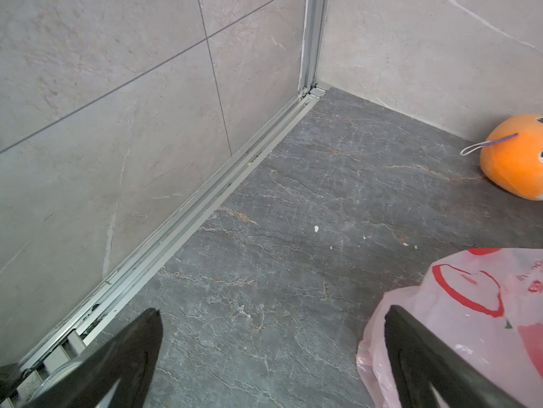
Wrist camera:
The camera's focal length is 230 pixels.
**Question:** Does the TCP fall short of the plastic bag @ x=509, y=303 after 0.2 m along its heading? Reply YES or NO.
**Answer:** NO

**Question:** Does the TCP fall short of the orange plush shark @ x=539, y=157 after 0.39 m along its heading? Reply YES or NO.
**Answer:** NO

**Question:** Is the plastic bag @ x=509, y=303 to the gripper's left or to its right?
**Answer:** Confirmed: right.

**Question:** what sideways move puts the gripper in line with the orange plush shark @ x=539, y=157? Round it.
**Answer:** I'd say 0.37 m to the right.

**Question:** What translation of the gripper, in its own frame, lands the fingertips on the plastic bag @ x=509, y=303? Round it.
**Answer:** It's 0.20 m to the right, 0.07 m down and 0.07 m forward.

